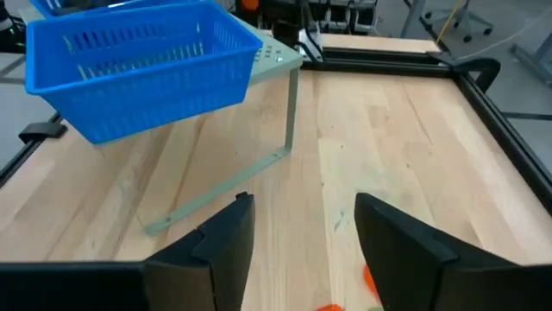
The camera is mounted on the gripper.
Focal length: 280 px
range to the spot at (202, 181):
37.6cm
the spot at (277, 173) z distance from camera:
39.3cm
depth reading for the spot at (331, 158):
41.8cm
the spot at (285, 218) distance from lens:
34.5cm
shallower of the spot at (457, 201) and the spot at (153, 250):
the spot at (153, 250)
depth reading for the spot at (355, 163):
41.2cm
